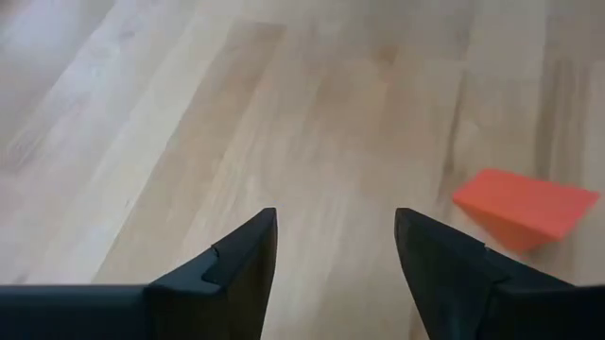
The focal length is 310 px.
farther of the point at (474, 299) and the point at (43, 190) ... The point at (43, 190).
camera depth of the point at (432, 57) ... 21.8 cm.
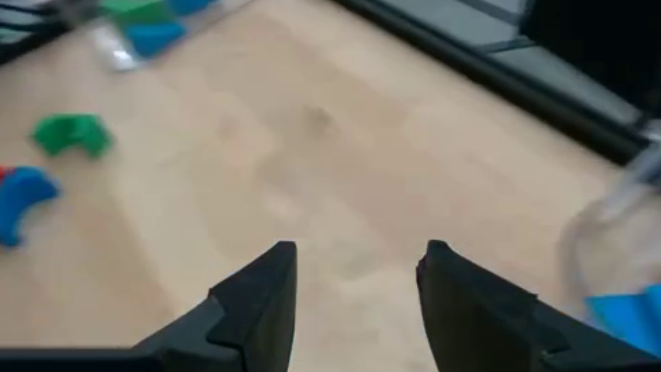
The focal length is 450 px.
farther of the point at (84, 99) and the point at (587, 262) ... The point at (84, 99).
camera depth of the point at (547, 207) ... 30.3 cm.
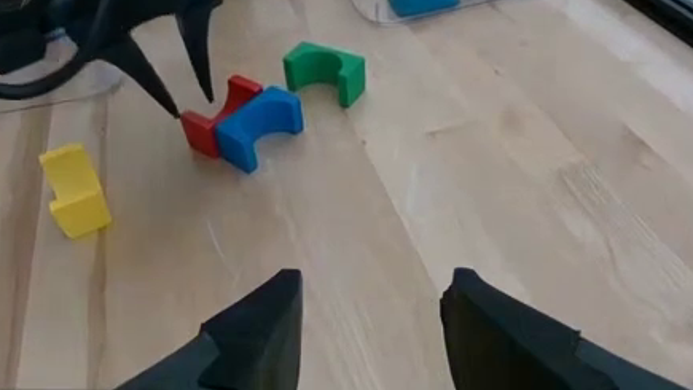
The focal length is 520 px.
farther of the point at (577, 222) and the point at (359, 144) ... The point at (359, 144).
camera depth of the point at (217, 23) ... 51.8 cm.
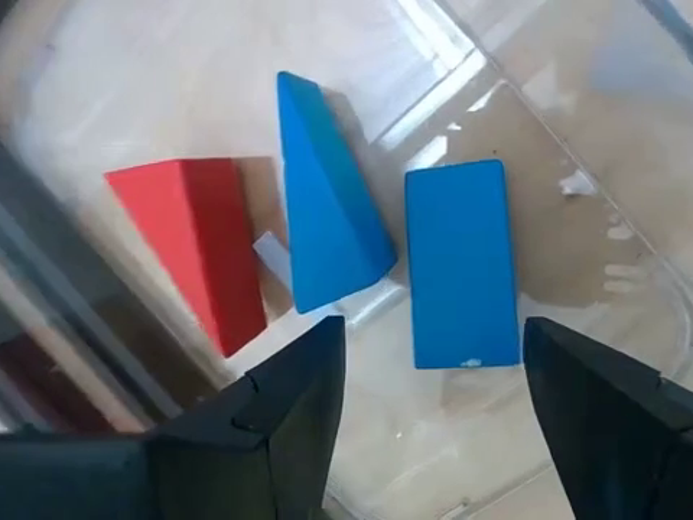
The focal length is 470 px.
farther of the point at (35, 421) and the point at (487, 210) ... The point at (35, 421).
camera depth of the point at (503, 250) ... 12.6 cm.
